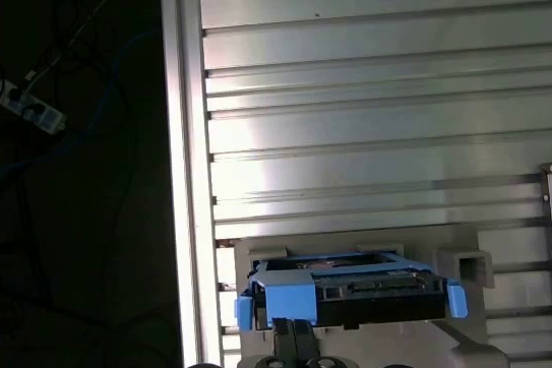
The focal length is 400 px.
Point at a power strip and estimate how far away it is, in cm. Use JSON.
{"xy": [32, 108], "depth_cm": 120.5}
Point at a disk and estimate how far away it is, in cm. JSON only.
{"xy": [367, 291], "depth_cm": 21.1}
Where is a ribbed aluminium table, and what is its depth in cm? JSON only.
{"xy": [367, 87], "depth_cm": 37.0}
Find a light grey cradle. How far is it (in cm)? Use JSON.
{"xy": [471, 265], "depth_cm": 33.2}
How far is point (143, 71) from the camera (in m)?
1.22
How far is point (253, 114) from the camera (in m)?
0.37
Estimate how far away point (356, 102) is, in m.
0.37
